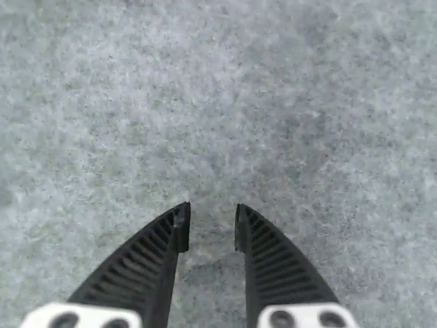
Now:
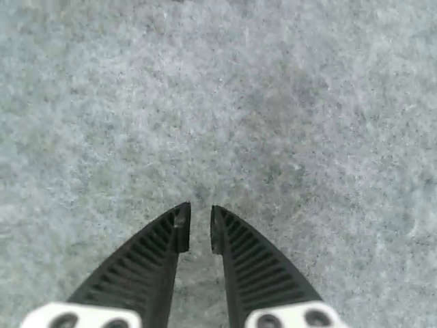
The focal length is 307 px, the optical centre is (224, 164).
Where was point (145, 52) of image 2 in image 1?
[129, 29]
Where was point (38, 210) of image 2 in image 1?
[61, 209]
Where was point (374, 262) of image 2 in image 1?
[423, 201]
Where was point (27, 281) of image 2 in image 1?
[65, 278]
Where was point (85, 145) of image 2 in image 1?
[90, 138]
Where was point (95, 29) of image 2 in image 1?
[75, 18]
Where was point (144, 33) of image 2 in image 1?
[124, 9]
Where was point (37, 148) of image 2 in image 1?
[46, 150]
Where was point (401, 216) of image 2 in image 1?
out of view
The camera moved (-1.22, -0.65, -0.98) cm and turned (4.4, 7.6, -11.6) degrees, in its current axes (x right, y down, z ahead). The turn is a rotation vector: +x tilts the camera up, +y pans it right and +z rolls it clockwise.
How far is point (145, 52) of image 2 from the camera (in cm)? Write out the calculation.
Match in image 1: (129, 29)
Lens distortion: small
Corrected for the turn = (129, 29) rotated by (-4.4, -7.6, 11.6) degrees = (114, 30)
Disparity in x = 114 - 145 = -31 px
Pixels from centre = 114 - 224 = -110 px
Depth = (focal length · move right - pixels from centre · move ahead) / disparity = (307 · (-1.22) - (-110) · (-0.98)) / (-31) = (-374.54 - 107.8) / (-31) = -482.34 / (-31) = 15.6 cm
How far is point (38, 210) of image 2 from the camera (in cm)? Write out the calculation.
Match in image 1: (61, 209)
Lens distortion: small
Corrected for the turn = (61, 209) rotated by (-4.4, -7.6, 11.6) degrees = (-7, 197)
Disparity in x = -7 - 38 = -45 px
Pixels from centre = -7 - 224 = -231 px
Depth = (focal length · move right - pixels from centre · move ahead) / disparity = (307 · (-1.22) - (-231) · (-0.98)) / (-45) = (-374.54 - 226.38) / (-45) = -600.92 / (-45) = 13.4 cm
